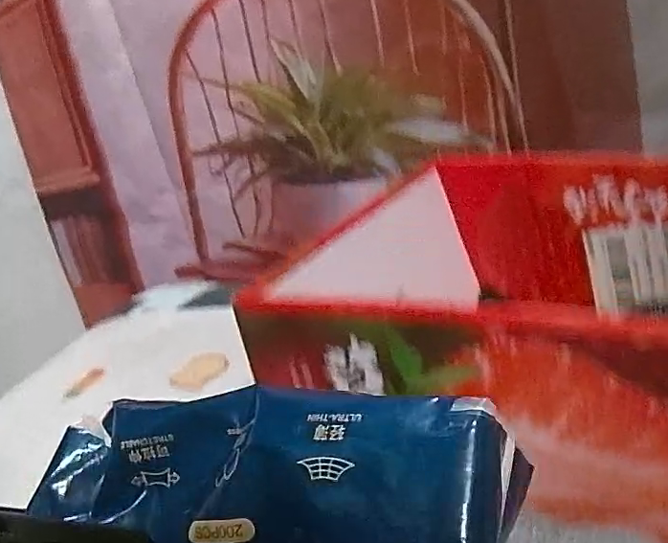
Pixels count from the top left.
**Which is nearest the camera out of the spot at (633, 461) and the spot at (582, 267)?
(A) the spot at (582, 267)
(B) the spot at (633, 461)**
B

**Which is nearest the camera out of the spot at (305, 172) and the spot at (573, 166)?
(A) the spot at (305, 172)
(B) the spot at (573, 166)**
B

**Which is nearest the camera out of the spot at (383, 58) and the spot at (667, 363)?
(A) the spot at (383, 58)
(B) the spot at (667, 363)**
B

